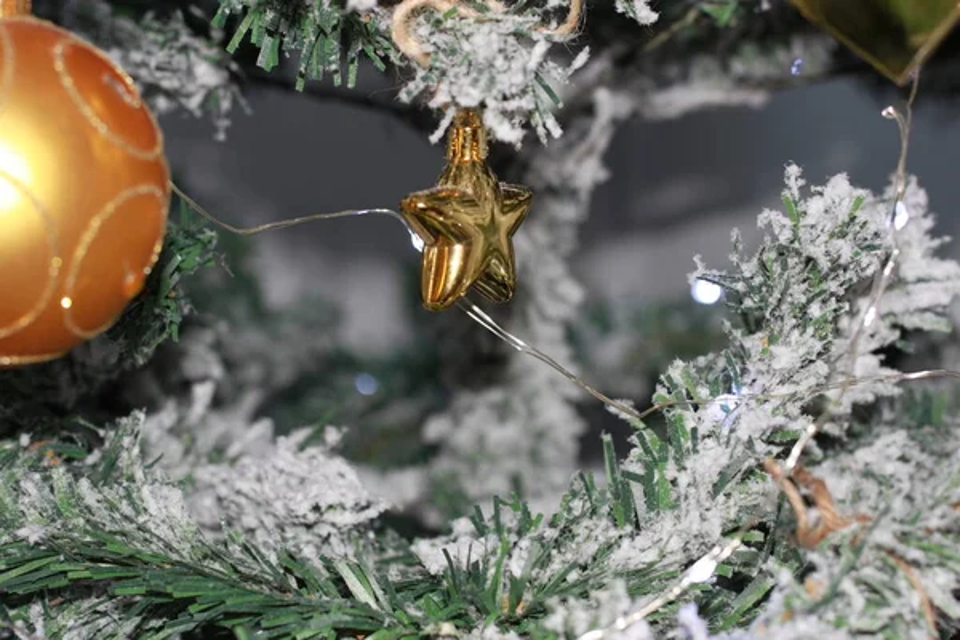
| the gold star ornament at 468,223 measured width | 3.2 centimeters. |
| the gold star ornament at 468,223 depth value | 39.3 centimeters. |
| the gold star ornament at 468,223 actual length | 5.0 centimeters. |
